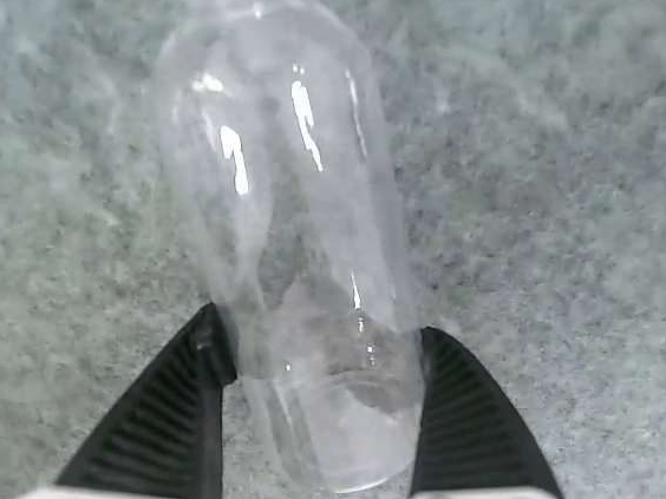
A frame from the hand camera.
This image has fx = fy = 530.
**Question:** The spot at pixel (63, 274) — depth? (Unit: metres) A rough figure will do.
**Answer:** ~0.13 m.

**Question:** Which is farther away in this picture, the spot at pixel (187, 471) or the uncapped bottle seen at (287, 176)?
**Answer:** The uncapped bottle seen at (287, 176).

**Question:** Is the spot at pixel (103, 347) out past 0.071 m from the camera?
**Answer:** Yes.

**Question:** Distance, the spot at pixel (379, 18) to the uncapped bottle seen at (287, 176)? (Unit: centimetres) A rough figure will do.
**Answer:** ~4 cm.

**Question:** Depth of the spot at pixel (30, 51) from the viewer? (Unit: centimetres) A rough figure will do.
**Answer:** ~11 cm.

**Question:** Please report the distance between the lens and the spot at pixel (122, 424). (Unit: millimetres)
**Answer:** ~92 mm.

